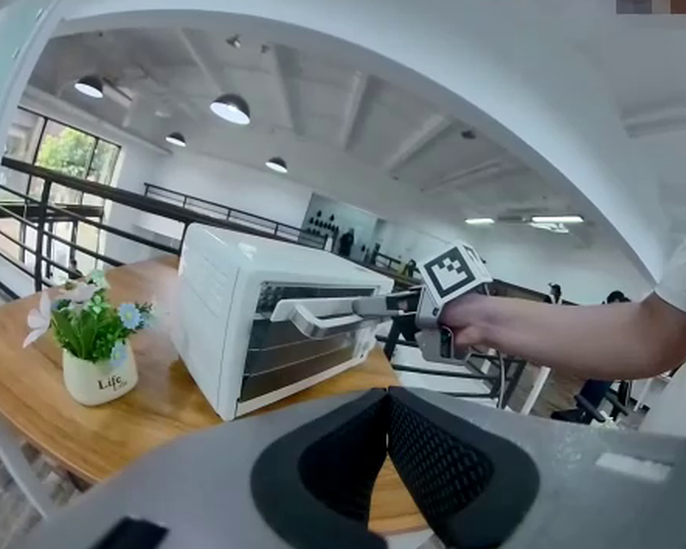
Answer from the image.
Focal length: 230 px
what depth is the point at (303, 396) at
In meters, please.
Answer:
0.484 m
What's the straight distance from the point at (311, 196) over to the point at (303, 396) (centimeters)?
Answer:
631.3 cm
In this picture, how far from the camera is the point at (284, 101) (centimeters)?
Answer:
419.4 cm
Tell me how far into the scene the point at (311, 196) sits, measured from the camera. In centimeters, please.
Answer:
627.0 cm
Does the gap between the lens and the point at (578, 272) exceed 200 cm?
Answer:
yes
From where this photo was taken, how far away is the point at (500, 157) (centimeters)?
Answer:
306.9 cm
